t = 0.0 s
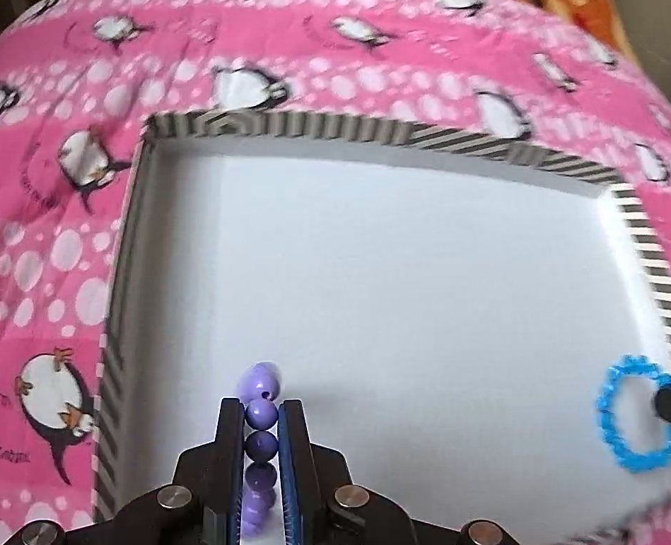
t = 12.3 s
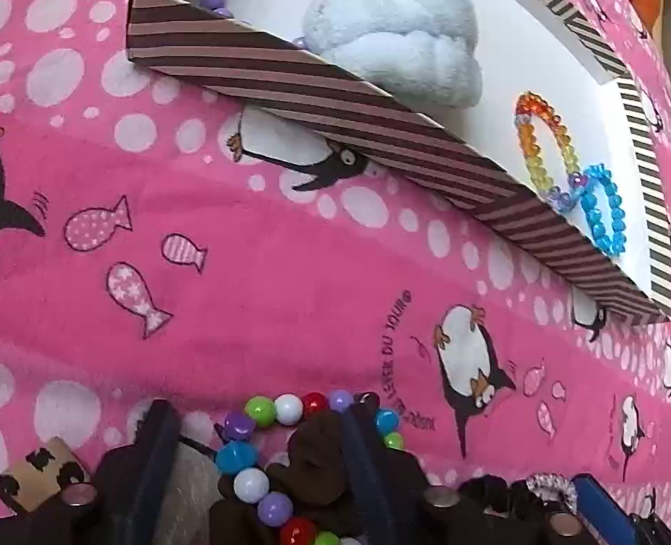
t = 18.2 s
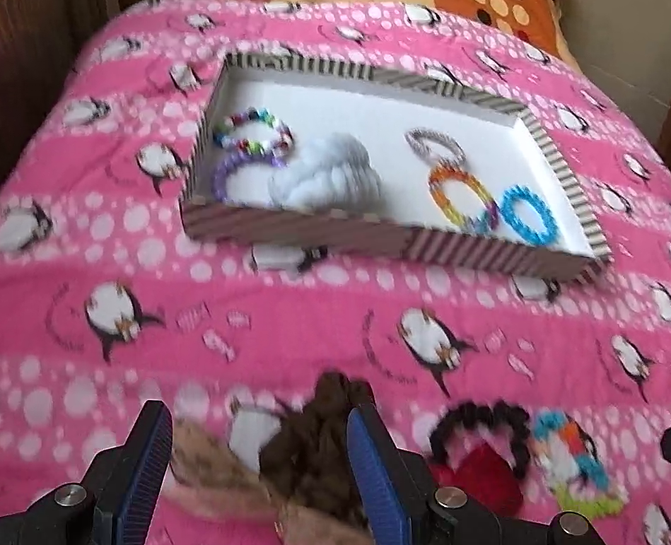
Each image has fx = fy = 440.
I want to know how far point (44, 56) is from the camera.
19 inches
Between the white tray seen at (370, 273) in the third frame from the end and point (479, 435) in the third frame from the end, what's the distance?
4 inches
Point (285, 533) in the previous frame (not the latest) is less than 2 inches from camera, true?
No
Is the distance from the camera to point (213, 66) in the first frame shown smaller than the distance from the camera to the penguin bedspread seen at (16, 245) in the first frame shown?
No
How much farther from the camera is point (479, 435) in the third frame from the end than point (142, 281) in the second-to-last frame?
3 inches
